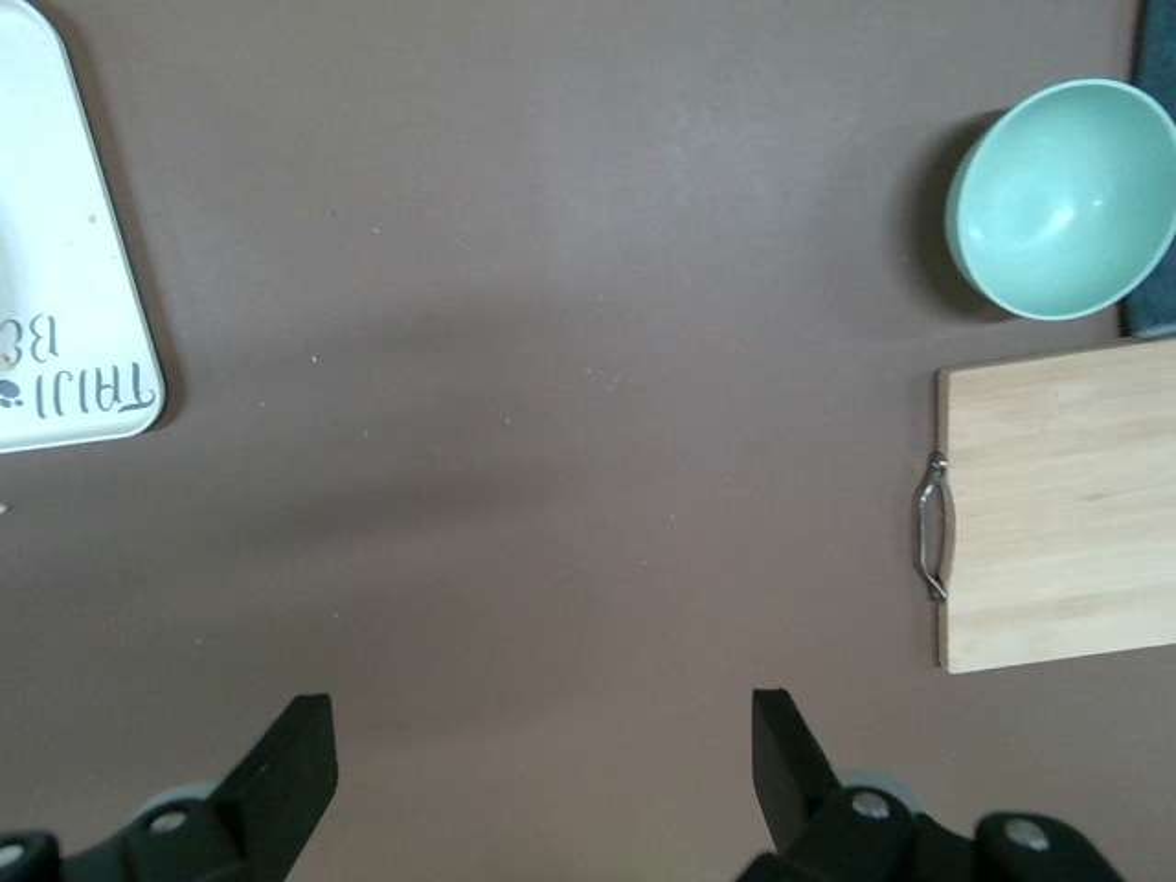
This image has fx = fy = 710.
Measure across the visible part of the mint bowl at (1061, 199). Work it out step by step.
Actual size ≈ 13.5 cm
Opposite edges: (1060, 83), (1060, 320)
Size in pixels = 320 - 83 = 237 px
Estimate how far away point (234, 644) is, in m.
0.53
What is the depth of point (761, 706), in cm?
13.6
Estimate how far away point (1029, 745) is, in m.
0.57
